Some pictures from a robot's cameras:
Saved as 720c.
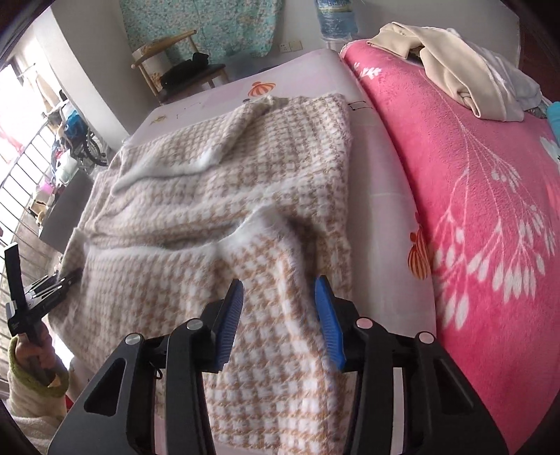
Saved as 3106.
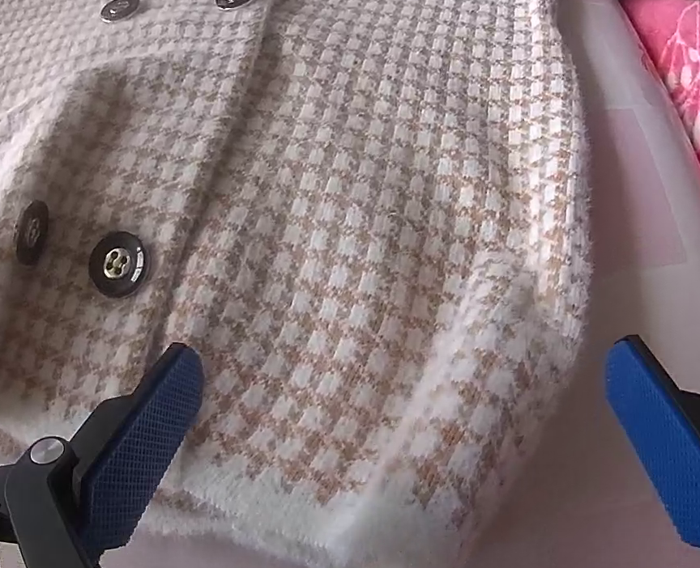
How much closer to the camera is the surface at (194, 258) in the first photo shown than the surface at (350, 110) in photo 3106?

0.06 m.

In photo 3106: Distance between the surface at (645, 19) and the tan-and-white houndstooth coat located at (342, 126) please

0.27 m.

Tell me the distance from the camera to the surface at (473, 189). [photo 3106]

0.21 m.

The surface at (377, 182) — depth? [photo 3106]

0.21 m.

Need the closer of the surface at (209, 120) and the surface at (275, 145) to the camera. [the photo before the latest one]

The surface at (275, 145).

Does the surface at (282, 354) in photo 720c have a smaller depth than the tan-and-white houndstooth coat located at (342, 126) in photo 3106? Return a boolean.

True

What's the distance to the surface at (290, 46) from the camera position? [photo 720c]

1.16 m.

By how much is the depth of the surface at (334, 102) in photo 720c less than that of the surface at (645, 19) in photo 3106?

0.08 m.

